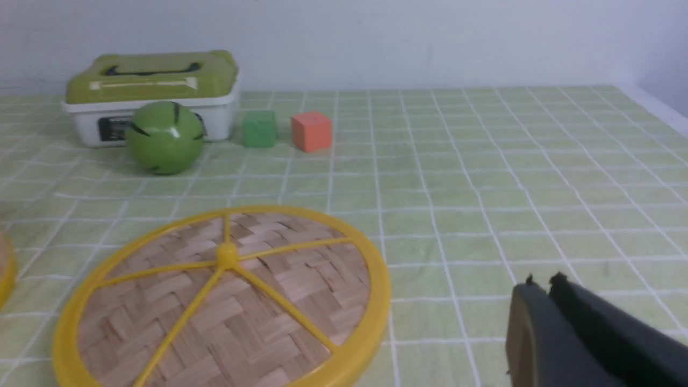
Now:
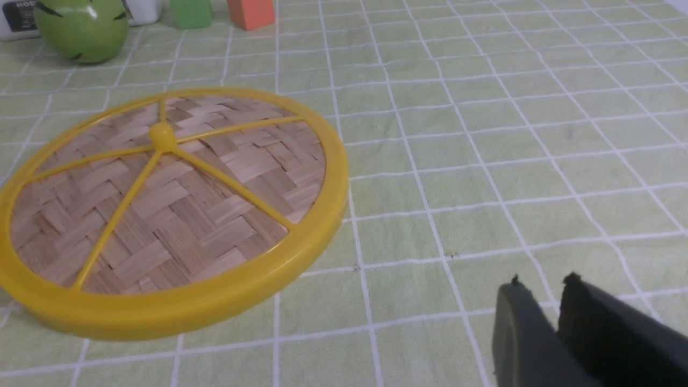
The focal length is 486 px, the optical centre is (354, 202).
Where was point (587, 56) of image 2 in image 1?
[623, 195]
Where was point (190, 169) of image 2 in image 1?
[247, 286]
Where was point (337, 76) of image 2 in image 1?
[384, 199]
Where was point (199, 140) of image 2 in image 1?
[257, 258]
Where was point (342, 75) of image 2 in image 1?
[388, 199]
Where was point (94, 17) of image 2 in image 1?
[176, 137]
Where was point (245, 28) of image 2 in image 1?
[304, 150]
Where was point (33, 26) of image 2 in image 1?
[120, 138]
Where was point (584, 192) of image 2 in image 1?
hidden
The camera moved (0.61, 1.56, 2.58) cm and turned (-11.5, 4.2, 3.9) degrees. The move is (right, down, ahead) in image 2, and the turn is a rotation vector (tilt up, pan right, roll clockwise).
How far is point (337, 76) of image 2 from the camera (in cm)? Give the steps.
Same point in image 1: (384, 199)
Lens distortion: small
Without the rotation = (384, 199) rotated by (11.5, -4.2, -3.9) degrees = (345, 99)
Parallax in y = 99 - 76 = 23 px
Pixels from centre = 99 - 202 = -103 px
Depth = (focal length * move down - pixels from centre * move ahead) / parallax = (486 * 1.56 - (-103) * 2.58) / 23 = (758.16 - (-265.74)) / 23 = 1023.9 / 23 = 44.5 cm
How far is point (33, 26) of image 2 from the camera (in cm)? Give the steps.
Same point in image 1: (120, 138)
Lens distortion: small
Without the rotation = (120, 138) rotated by (11.5, -4.2, -3.9) degrees = (54, 49)
Parallax in y = 49 - 26 = 23 px
Pixels from centre = 49 - 202 = -153 px
Depth = (focal length * move down - pixels from centre * move ahead) / parallax = (486 * 1.56 - (-153) * 2.58) / 23 = (758.16 - (-394.74)) / 23 = 1152.9 / 23 = 50.1 cm
